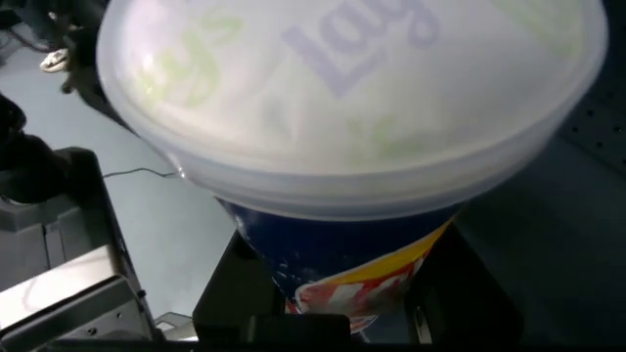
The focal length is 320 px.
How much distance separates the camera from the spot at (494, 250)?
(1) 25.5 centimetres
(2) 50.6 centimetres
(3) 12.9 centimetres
(1)
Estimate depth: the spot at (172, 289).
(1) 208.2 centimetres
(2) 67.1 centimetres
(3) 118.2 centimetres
(3)
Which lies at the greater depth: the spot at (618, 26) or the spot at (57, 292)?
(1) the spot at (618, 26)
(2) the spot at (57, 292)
(2)
